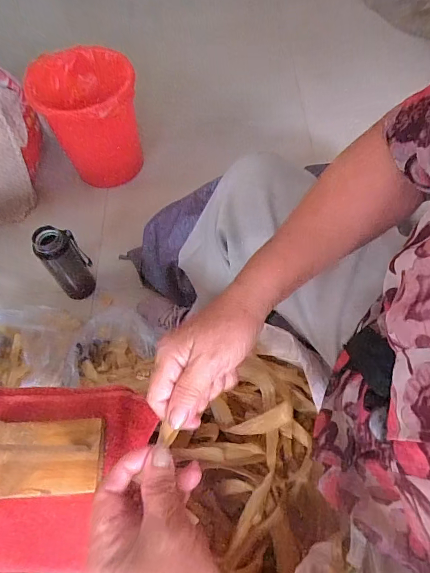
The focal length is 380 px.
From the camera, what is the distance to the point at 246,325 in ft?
0.953

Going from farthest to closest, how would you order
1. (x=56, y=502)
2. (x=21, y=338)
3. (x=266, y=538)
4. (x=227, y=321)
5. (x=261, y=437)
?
(x=21, y=338)
(x=261, y=437)
(x=266, y=538)
(x=56, y=502)
(x=227, y=321)

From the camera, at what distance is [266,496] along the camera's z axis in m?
0.489

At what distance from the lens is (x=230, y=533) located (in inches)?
19.43

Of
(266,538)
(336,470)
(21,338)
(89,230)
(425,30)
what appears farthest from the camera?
(425,30)

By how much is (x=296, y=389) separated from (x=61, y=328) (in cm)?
48.4

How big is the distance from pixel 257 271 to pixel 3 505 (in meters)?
0.291

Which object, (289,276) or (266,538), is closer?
(289,276)

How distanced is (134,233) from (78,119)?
1.150ft

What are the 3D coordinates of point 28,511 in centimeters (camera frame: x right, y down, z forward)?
(-15.6, 18.8, 32.1)

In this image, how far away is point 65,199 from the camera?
1.012m

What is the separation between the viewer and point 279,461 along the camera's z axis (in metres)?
0.520

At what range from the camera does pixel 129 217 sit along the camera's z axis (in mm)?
1095

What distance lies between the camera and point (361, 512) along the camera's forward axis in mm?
341

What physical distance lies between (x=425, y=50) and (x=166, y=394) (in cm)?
147.5

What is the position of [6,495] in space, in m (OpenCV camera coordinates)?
(-0.172, 0.172, 0.317)

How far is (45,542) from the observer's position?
31.0 centimetres

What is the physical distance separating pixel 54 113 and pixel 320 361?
73.5 cm

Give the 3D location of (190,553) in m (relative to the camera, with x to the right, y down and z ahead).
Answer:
(-0.014, 0.153, 0.221)

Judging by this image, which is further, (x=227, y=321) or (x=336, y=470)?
(x=336, y=470)

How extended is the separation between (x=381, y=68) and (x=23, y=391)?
1732 mm

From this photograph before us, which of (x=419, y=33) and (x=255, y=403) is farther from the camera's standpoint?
(x=419, y=33)

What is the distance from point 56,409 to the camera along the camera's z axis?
358 millimetres
